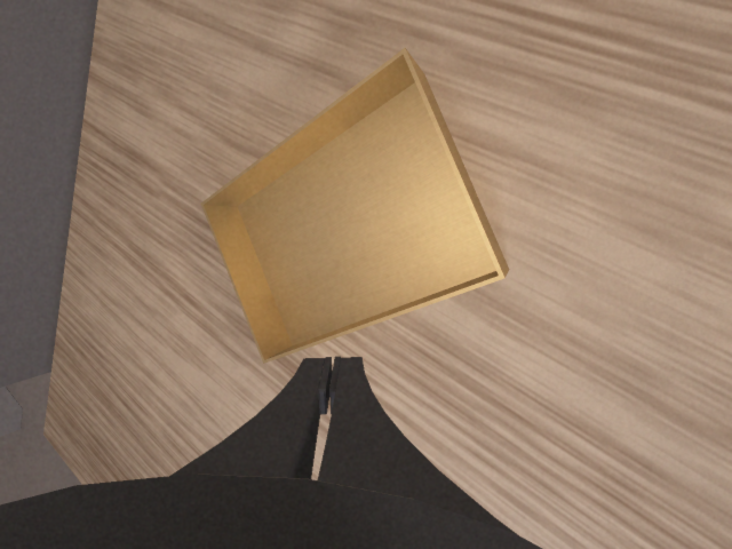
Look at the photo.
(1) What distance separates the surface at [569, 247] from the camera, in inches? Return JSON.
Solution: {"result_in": 7.8}
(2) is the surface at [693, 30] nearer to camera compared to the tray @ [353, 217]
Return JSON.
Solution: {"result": true}
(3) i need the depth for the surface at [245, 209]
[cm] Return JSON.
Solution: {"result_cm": 29.9}
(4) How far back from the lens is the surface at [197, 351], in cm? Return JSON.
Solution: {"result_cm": 35.9}
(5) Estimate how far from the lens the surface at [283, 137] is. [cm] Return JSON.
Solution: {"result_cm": 27.5}
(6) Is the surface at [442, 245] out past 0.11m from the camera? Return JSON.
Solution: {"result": true}
